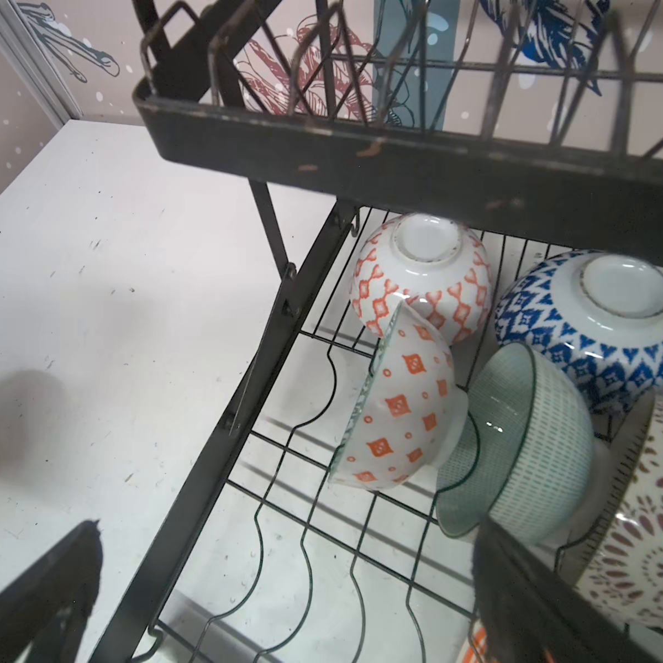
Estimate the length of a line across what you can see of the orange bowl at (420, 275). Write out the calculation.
Physical size ≈ 9.9 cm
Edges: (354, 271), (490, 283)
Size in pixels = √((490 − 354)² + (283 − 271)²) = 137 px
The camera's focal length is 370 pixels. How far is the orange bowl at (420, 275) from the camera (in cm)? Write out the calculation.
Distance from the camera = focal length × physical size ÷ size in pixels = 370 × 9.9 ÷ 137 = 26.7 cm
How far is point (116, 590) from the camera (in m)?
0.277
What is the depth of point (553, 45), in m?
0.354
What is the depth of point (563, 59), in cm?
35.9
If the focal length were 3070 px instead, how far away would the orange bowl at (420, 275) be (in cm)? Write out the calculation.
Distance from the camera = focal length × physical size ÷ size in pixels = 3070 × 9.9 ÷ 137 = 221.8 cm
